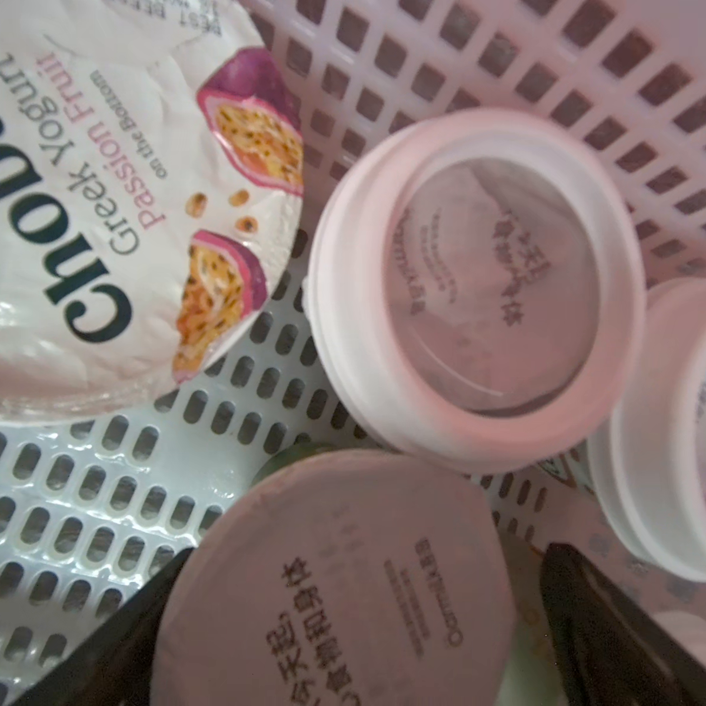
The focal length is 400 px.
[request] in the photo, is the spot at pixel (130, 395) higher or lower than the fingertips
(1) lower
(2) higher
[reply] 2
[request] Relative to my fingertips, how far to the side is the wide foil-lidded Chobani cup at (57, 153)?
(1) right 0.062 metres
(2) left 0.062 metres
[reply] 2
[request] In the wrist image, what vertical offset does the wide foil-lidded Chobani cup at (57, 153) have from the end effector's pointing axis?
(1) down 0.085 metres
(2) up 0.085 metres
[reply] 2
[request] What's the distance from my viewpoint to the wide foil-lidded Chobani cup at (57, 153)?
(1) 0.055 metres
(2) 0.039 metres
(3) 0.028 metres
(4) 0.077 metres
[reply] 4
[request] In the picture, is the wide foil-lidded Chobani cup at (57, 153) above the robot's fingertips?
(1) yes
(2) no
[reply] 1
